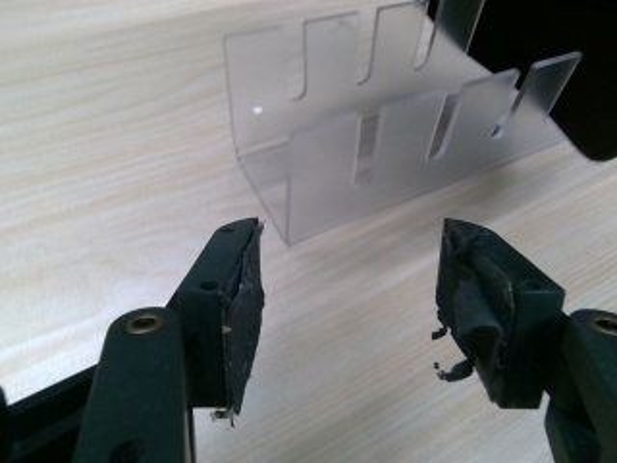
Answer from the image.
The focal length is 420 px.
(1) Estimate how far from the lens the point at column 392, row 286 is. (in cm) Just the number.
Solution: 18.6
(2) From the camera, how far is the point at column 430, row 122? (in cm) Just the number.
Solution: 17.3
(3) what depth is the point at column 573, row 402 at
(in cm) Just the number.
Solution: 6.9
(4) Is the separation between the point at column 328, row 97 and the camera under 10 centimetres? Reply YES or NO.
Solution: NO
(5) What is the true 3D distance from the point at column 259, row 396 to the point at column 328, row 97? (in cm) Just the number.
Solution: 15.2
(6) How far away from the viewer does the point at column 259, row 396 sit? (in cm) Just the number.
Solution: 15.5
